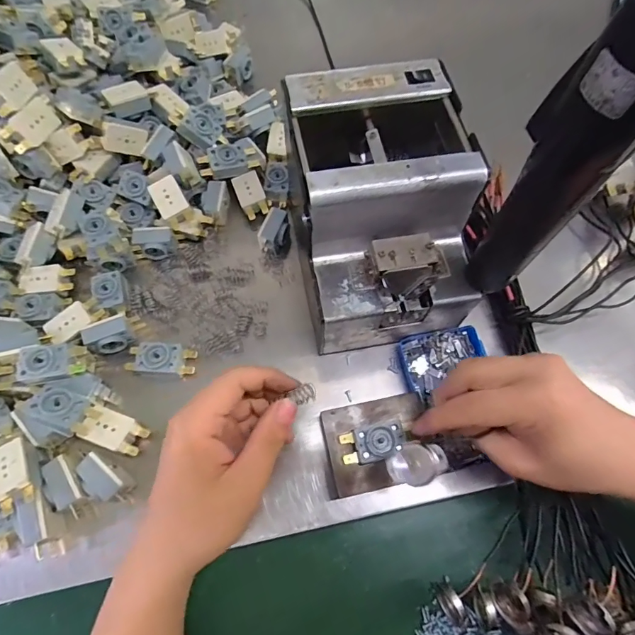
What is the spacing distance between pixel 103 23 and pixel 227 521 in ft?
1.71

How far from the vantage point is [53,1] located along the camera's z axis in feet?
1.52

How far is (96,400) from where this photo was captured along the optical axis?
1.097 ft

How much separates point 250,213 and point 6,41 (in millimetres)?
280

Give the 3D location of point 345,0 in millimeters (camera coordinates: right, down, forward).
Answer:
(41, -462, 598)

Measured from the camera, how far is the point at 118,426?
32.3 centimetres

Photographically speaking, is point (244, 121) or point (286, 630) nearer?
point (286, 630)

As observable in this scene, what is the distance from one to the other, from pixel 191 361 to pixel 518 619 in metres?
0.31

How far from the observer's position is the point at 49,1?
1.513 feet

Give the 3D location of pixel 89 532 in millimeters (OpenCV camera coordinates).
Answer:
(-174, 164, 313)

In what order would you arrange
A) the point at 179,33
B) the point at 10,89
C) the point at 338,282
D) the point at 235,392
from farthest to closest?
the point at 179,33 > the point at 10,89 > the point at 338,282 > the point at 235,392

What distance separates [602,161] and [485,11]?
18.38 inches

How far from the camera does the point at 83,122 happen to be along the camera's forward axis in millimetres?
376

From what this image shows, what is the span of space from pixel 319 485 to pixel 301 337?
0.450 feet

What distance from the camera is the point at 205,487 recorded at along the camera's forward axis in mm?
244

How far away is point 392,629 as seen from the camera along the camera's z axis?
0.31 m

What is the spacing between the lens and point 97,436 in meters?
0.32

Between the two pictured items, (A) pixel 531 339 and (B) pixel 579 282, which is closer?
(A) pixel 531 339

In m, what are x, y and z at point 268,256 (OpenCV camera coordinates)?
(-0.049, -0.061, 0.411)

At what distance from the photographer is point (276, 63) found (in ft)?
1.62

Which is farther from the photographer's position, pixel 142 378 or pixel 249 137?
pixel 249 137

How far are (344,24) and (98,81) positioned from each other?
0.39 meters

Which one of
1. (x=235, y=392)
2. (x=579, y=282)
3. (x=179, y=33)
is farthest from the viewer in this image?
(x=179, y=33)
